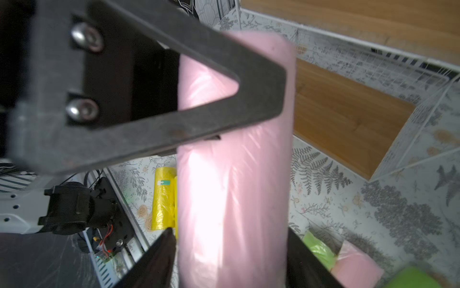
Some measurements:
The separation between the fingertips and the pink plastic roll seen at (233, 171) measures 55 mm.
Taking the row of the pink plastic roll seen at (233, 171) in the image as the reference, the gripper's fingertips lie below it.
